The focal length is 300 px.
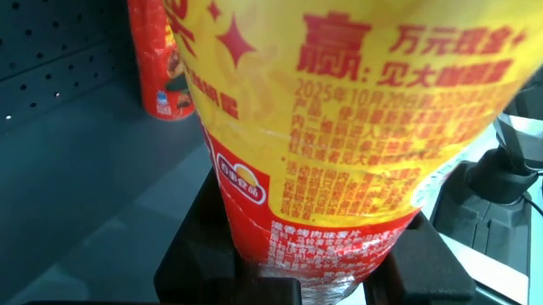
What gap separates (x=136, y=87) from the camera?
388mm

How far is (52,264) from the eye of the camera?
24.1 cm

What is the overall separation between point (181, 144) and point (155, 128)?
37 millimetres

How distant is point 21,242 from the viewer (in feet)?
0.801

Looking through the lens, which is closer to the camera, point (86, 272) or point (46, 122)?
point (86, 272)

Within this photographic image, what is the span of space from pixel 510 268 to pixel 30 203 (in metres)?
0.624

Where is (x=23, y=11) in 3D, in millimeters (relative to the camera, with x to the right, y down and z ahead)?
(-221, -126, 265)

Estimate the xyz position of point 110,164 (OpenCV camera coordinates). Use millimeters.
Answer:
(-168, 13, 311)

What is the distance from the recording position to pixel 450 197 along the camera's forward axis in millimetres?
535

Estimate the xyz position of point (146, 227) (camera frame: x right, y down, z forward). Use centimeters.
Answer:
(-11.7, 7.1, 27.9)

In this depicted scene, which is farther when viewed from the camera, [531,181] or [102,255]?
[531,181]

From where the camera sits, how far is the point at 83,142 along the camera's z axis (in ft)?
1.045

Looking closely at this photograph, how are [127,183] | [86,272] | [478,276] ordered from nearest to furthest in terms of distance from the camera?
[86,272] → [127,183] → [478,276]

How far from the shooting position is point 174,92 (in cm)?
33.8

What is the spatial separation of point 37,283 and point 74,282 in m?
0.025

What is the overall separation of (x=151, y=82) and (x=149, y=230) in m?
0.159

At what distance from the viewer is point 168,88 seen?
1.092 ft

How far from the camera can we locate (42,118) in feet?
1.063

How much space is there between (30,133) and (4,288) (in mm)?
158

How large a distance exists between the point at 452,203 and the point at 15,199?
0.611m

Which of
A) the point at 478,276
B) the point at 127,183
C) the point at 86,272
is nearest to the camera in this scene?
the point at 86,272

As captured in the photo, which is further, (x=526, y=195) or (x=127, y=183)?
(x=526, y=195)

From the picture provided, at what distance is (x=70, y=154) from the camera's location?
1.001ft
